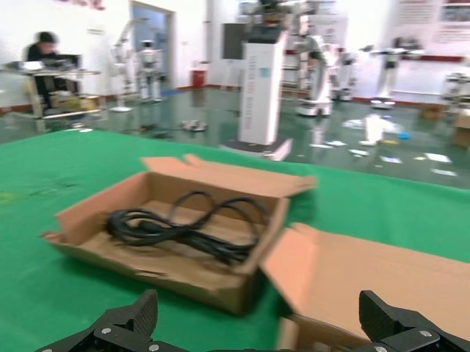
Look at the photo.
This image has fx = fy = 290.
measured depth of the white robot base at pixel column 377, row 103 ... 612.5 cm.
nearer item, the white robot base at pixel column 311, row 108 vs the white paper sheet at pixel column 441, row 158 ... The white paper sheet.
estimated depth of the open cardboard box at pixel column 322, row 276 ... 30.4 cm.
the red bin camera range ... 689.6 cm.
